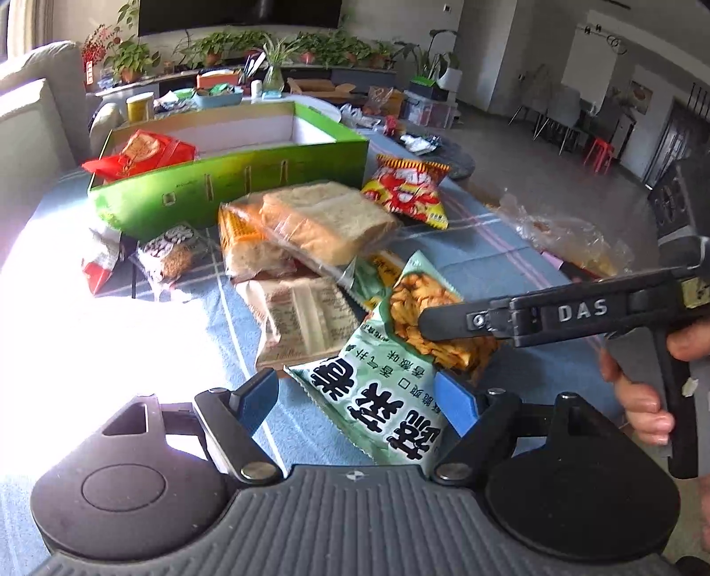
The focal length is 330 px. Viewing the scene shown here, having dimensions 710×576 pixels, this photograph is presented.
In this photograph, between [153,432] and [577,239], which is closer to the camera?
[153,432]

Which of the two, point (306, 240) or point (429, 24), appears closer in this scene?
point (306, 240)

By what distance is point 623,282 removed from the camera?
3.85 inches

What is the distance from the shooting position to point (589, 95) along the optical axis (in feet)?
11.271

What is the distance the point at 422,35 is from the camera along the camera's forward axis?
242.6cm

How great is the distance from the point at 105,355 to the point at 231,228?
12.6 cm

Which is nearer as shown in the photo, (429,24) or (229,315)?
(229,315)

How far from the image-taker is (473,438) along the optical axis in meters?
0.071

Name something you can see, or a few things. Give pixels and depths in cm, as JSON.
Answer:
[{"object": "blue cloth", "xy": [496, 252], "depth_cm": 31.6}, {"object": "green snack bag", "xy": [391, 354], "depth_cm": 16.2}, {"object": "green box", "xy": [231, 190], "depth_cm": 26.9}]

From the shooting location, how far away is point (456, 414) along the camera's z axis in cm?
11.1

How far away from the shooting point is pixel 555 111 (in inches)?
114.90

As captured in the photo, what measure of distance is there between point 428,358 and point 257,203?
16.8 centimetres

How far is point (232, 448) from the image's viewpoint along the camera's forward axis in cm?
6.6

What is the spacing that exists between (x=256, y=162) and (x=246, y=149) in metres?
0.192

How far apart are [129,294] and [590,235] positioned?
609 mm

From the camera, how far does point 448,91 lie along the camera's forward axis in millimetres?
2373

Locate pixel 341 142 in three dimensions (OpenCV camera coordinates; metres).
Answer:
(-0.012, -0.149, 0.297)

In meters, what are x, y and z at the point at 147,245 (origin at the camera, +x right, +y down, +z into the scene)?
(-0.160, -0.040, 0.219)
